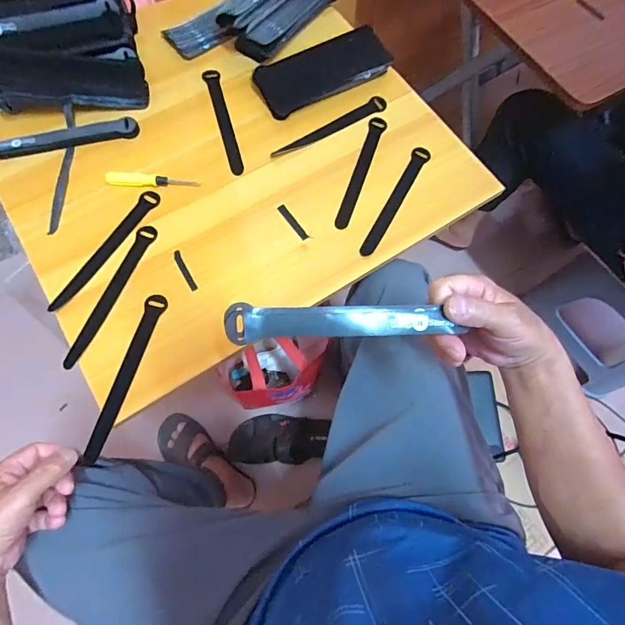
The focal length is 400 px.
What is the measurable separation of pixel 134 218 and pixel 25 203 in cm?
14.3

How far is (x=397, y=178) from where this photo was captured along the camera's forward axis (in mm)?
569

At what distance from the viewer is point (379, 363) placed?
0.529 m

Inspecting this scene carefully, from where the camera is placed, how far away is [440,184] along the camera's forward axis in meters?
0.566

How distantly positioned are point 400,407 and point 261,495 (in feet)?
1.746

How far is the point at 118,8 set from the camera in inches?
22.17

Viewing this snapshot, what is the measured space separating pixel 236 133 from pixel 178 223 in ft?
0.548

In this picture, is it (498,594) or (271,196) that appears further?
(271,196)

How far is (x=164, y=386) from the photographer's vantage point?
1.521ft

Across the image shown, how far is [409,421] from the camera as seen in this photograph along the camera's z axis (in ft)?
1.684

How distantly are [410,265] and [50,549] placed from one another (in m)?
0.537

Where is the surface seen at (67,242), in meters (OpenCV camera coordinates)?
(-0.318, -0.090, 0.522)

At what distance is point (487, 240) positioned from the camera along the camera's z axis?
115.6 centimetres

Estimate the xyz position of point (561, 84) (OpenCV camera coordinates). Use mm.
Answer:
(374, -342, 604)

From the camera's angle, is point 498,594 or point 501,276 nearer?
point 498,594

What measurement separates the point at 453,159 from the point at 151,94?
1.489 ft

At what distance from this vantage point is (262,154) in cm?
57.6

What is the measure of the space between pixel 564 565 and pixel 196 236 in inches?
19.50

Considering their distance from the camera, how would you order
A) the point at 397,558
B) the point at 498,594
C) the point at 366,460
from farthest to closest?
the point at 366,460 → the point at 397,558 → the point at 498,594

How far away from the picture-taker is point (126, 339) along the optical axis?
1.568 ft

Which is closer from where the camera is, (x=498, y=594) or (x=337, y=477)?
(x=498, y=594)

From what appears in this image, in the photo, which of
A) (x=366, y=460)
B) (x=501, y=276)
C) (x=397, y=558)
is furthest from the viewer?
(x=501, y=276)

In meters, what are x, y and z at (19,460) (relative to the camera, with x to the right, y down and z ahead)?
(-0.300, 0.151, 0.412)
